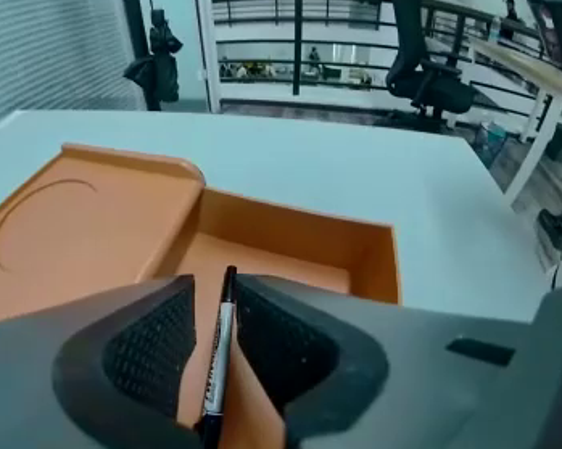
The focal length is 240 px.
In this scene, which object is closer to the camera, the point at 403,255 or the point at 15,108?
the point at 403,255

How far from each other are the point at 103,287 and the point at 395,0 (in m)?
1.917

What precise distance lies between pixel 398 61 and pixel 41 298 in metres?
1.847

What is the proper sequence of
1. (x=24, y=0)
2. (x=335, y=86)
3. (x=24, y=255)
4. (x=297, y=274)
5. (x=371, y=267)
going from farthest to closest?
1. (x=335, y=86)
2. (x=24, y=0)
3. (x=297, y=274)
4. (x=371, y=267)
5. (x=24, y=255)

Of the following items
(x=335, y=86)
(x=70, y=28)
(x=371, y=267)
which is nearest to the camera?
(x=371, y=267)

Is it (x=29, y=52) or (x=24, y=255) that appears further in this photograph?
(x=29, y=52)

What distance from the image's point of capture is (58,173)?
14.1cm

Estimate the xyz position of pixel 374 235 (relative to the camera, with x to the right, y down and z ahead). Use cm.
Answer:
(6.1, 0.9, 16.5)

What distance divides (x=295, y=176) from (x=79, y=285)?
0.745 feet

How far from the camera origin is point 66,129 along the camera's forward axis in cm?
31.2

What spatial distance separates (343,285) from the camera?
7.67 inches

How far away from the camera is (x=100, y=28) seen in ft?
1.807

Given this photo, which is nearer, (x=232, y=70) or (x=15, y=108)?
(x=15, y=108)

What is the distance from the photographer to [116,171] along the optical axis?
15.1 centimetres

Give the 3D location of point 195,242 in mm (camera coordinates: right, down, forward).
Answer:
(-69, 17, 197)

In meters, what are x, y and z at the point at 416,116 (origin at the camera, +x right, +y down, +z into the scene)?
(1.028, -0.721, 1.637)

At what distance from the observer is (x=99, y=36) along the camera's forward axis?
56.0cm

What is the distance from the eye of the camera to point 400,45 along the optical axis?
1.264 m

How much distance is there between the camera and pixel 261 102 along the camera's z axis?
202.1 centimetres

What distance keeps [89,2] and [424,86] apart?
5.710 feet

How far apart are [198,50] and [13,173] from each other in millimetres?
1878

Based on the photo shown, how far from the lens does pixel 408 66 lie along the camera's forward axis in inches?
51.67

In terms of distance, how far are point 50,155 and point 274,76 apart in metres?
2.484
